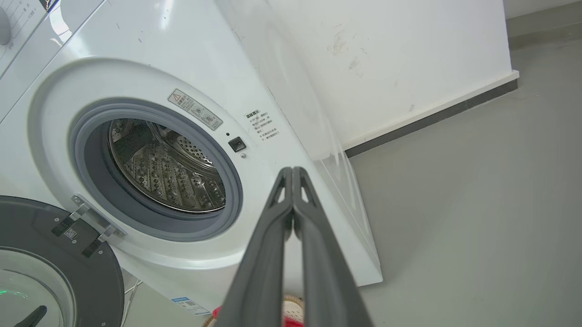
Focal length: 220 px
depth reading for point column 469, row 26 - 28 inches.
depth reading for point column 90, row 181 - 18 inches.
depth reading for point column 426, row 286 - 19 inches.
